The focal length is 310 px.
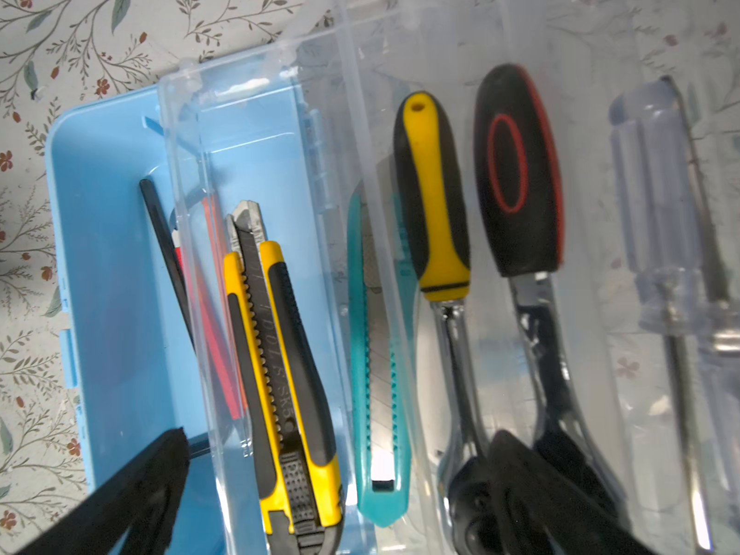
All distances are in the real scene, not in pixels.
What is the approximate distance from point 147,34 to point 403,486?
0.347 meters

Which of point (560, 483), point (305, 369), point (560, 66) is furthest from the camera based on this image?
point (560, 66)

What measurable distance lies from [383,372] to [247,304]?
6.9 cm

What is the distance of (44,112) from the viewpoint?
0.767 ft

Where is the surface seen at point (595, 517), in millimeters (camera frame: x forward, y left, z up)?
(67, -43, -44)

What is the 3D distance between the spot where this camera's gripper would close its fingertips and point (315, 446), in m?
0.050

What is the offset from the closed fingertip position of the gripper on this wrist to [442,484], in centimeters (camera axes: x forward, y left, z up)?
(1.9, -3.6, -2.0)

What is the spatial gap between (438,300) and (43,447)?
34.7cm

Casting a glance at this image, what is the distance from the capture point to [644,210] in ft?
0.361

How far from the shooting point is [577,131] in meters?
0.223

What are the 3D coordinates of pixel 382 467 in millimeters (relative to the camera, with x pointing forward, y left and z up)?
(141, -4, -79)

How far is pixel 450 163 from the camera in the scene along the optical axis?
4.08 inches

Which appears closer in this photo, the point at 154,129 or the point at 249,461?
the point at 249,461

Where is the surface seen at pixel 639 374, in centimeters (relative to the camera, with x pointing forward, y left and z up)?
(22.2, -17.2, -5.9)

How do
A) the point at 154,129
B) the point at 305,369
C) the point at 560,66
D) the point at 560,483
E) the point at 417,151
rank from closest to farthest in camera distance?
the point at 560,483, the point at 417,151, the point at 305,369, the point at 154,129, the point at 560,66

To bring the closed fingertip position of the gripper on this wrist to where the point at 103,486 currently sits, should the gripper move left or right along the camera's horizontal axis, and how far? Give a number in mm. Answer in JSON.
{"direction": "left", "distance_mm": 49}

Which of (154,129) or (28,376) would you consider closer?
(154,129)

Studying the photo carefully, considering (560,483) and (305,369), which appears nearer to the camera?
(560,483)

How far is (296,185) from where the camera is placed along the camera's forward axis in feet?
0.742

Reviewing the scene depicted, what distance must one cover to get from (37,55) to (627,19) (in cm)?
45.6

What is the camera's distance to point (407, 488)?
140 mm

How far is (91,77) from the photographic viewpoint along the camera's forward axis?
0.233 metres

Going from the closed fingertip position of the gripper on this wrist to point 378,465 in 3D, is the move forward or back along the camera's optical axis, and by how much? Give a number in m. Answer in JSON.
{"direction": "forward", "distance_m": 0.046}

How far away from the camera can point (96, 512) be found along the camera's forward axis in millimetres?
59

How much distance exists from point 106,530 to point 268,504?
3.70 inches

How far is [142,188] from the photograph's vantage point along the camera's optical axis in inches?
8.66

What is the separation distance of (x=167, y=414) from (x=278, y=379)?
138 millimetres
